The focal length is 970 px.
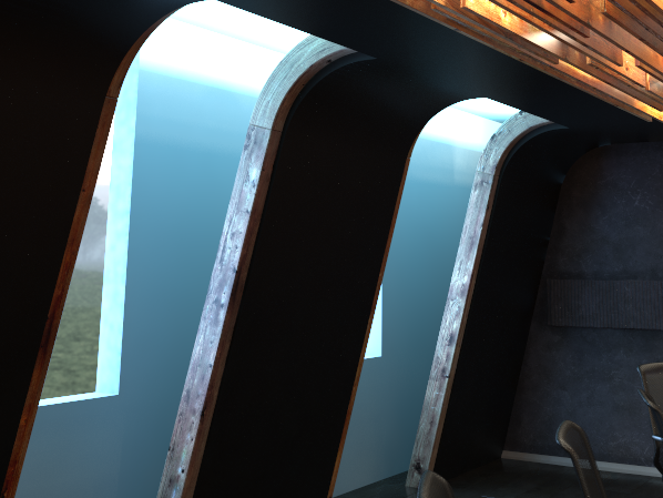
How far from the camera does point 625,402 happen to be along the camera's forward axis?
963cm

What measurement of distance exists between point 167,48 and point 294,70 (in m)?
1.43

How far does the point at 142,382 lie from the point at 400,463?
3615 millimetres

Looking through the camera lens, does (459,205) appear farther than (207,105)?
Yes

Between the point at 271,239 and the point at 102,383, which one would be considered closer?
the point at 271,239

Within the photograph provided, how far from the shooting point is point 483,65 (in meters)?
5.72

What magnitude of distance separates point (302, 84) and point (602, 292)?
5.03m

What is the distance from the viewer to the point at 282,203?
606cm

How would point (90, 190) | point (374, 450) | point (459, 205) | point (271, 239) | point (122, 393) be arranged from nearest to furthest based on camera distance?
1. point (90, 190)
2. point (271, 239)
3. point (122, 393)
4. point (374, 450)
5. point (459, 205)

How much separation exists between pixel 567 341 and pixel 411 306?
1589mm

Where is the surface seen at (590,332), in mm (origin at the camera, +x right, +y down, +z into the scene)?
(2528, 791, 9813)

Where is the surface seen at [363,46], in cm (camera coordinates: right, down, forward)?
(17, -109, 522)

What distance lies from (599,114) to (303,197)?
108 inches

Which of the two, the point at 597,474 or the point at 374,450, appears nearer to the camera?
the point at 597,474

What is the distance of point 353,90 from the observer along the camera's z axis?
20.0ft

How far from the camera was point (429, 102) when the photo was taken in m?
6.79

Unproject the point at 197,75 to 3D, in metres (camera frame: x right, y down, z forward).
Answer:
(-0.98, -1.25, 7.03)

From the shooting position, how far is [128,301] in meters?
6.53

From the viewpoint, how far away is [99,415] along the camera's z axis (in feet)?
20.9

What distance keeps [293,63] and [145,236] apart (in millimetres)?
1683

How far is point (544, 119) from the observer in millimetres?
8329

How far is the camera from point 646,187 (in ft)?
31.1

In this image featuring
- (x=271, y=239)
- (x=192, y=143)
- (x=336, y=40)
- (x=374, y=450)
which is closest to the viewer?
(x=336, y=40)
